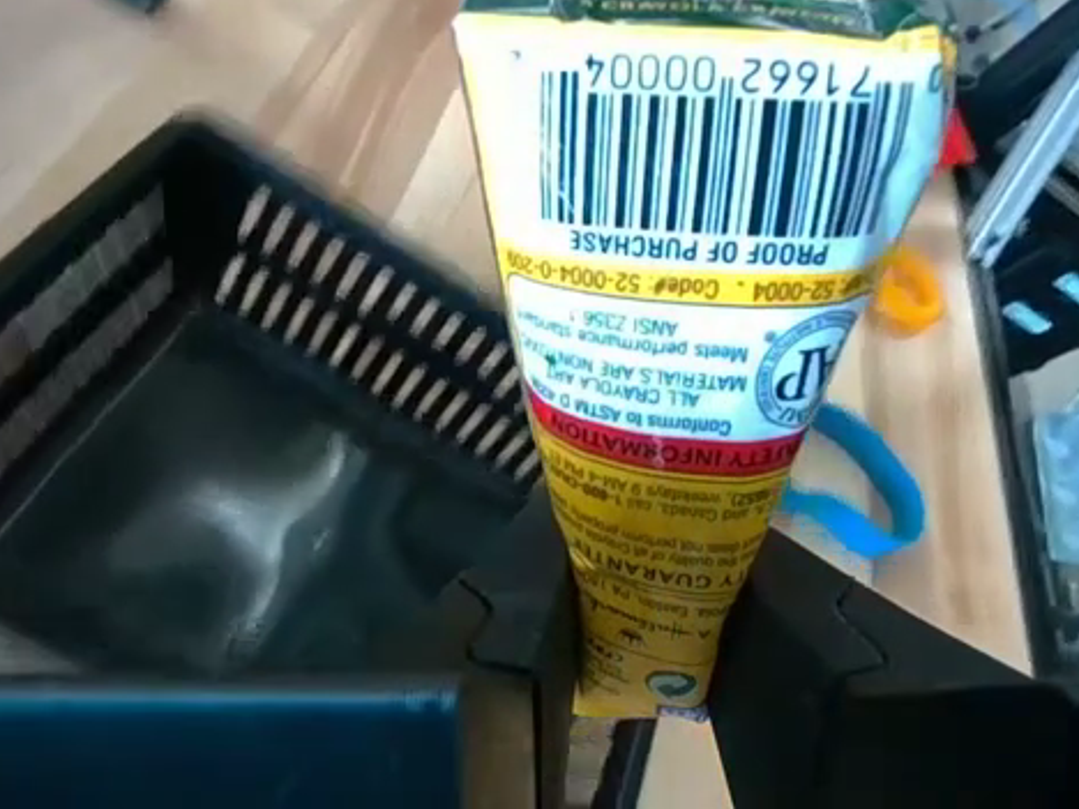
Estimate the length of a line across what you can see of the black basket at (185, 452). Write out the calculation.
Real size ≈ 11.5 cm
Opposite edges: (10, 253), (356, 655)
Size in the image = sqrt((356 - 10)^2 + (655 - 253)^2) = 530 px
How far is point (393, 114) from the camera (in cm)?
27.6
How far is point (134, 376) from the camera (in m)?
0.19
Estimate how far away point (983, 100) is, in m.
0.49
